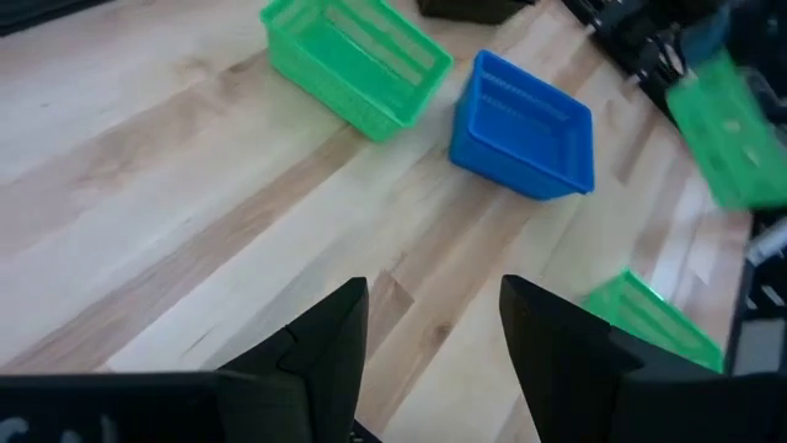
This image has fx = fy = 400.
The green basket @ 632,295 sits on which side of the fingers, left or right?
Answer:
right
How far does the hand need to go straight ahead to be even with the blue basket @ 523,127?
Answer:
38.7 centimetres
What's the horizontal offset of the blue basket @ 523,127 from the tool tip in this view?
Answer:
13.8 centimetres to the right
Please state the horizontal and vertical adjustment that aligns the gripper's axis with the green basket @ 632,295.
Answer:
23.8 centimetres to the right, 15.7 centimetres down
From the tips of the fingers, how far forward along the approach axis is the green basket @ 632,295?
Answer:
27.2 centimetres
